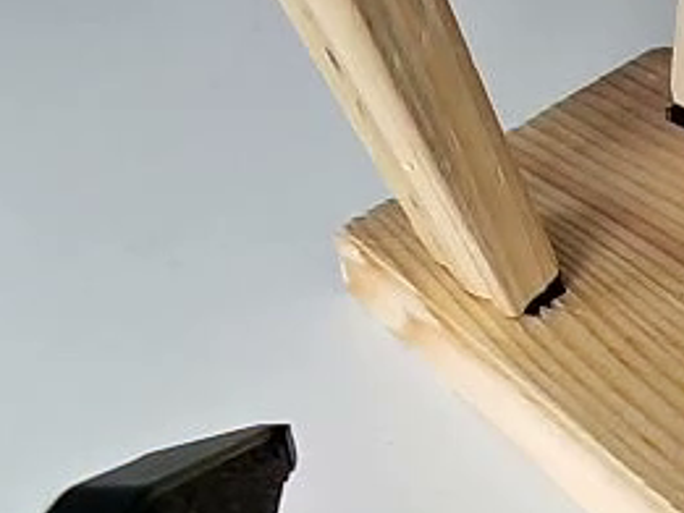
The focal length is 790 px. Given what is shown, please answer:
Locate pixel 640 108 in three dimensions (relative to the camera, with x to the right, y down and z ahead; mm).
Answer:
(101, -51, 269)

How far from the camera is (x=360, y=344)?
25.3cm

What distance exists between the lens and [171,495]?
0.07 m

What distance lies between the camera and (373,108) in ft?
0.61

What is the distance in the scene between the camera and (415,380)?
23.6 centimetres

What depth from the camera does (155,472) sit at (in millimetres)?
81

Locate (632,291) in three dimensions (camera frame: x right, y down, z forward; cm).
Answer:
(7.8, 0.8, 20.5)

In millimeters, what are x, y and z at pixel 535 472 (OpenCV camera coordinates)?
(50, 56, 199)

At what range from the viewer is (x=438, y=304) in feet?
0.72

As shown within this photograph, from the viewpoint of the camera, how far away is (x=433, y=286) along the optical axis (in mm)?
225

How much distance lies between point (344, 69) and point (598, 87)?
135 mm

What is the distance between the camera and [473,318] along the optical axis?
21.2 centimetres

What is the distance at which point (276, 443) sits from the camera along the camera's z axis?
0.10 m

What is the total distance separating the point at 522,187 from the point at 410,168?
2.9cm

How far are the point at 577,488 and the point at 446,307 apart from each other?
61mm
